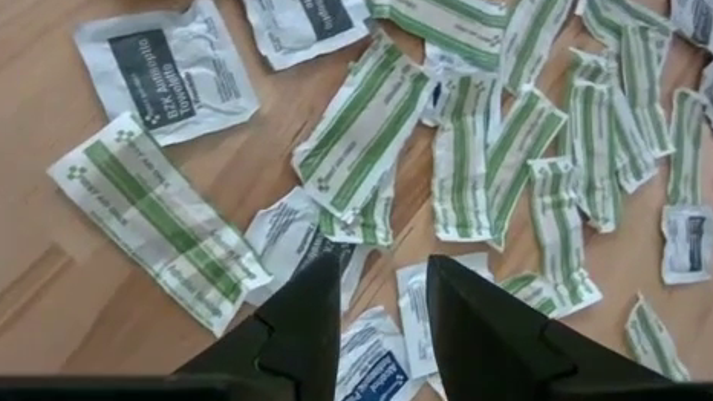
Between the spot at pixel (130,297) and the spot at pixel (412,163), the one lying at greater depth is the spot at pixel (412,163).
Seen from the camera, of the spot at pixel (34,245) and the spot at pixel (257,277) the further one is the spot at pixel (257,277).
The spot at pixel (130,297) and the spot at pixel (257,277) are 4.7 centimetres apart.
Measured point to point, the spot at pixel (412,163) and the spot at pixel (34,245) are 15.8 centimetres apart.
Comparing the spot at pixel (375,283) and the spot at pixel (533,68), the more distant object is the spot at pixel (533,68).
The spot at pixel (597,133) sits 29.6 centimetres from the camera.
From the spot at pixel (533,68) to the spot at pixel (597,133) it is 5.8 centimetres.
